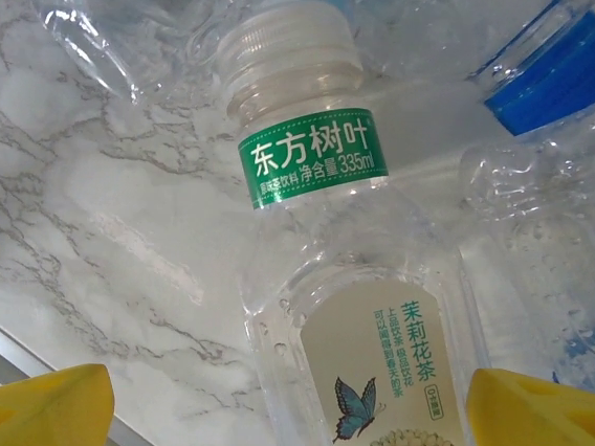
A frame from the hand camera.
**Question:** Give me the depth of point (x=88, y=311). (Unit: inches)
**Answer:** 6 inches or so.

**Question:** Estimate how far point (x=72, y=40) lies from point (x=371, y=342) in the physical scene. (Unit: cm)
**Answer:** Around 15 centimeters.

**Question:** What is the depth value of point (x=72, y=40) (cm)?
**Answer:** It's roughly 15 centimeters from the lens.

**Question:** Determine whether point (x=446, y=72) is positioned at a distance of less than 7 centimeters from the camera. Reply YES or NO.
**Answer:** NO.

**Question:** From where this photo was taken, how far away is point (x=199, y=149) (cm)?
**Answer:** That's 15 centimeters.

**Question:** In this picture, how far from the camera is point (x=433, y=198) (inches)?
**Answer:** I'd estimate 6 inches.

